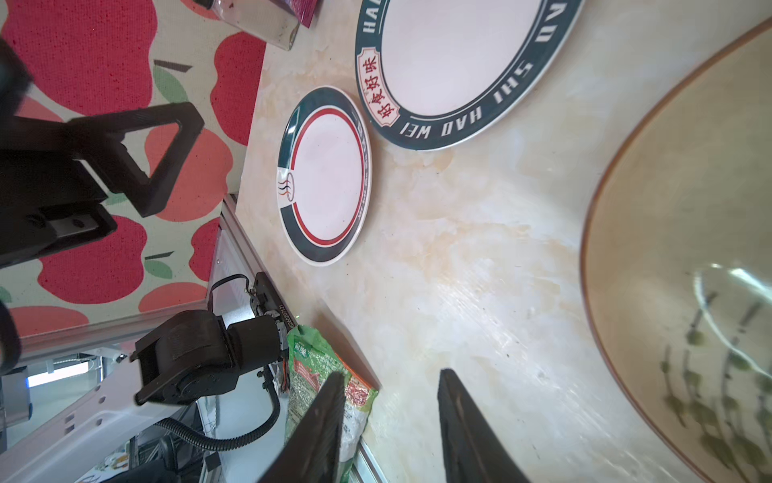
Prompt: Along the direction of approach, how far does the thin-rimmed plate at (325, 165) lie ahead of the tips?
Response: 25.2cm.

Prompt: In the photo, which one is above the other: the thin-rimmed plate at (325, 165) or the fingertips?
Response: The thin-rimmed plate at (325, 165).

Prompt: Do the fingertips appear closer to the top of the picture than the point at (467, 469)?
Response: Yes.

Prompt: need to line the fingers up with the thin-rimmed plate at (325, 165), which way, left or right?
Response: Left.

